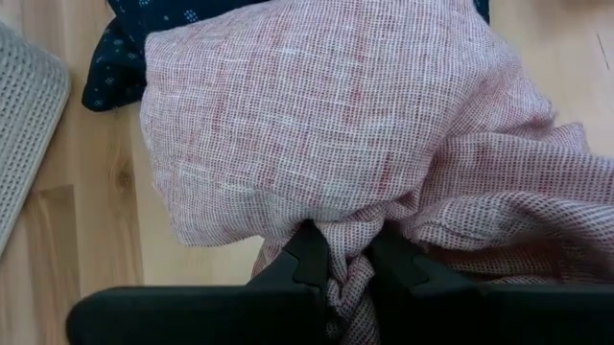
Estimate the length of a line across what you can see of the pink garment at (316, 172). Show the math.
Physical size ≈ 13.2 cm
Edges: (169, 211), (554, 111)
Size in the image = √((554 − 169)² + (211 − 111)²) = 398 px
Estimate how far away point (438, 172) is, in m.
0.093
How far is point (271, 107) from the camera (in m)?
0.086
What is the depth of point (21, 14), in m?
0.212
